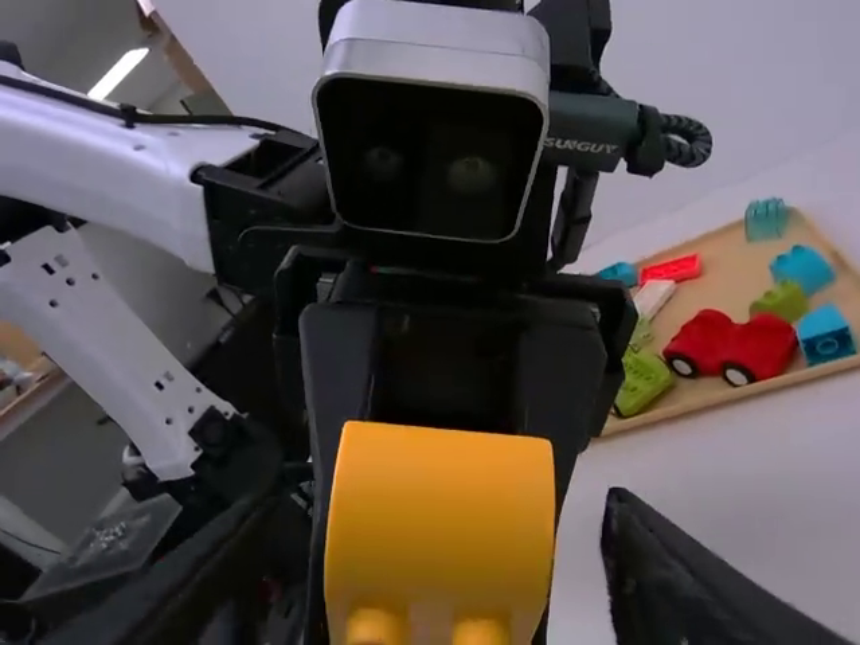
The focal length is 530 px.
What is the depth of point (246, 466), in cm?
42.1
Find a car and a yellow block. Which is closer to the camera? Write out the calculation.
Car: pixel (754, 350), depth ≈ 40.6 cm
Yellow block: pixel (440, 538), depth ≈ 7.6 cm
Depths: 7.6 < 40.6
Closer to the camera: yellow block
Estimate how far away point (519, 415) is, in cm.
11.8
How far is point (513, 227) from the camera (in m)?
0.125
